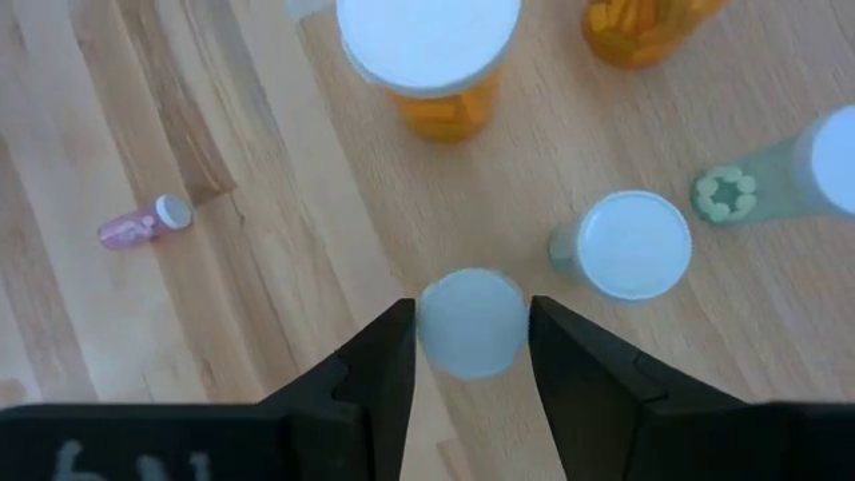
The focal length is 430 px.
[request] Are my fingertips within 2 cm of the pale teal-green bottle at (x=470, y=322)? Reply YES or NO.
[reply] YES
